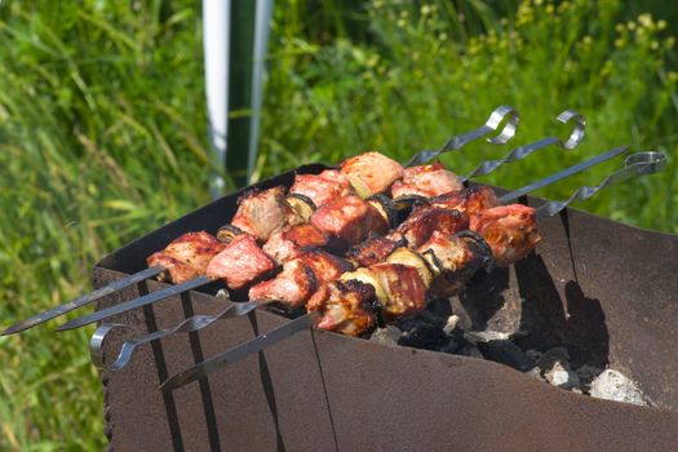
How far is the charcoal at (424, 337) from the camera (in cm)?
218.6
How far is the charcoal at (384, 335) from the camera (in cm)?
208.0
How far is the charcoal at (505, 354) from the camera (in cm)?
224.6
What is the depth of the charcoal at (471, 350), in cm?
219.1
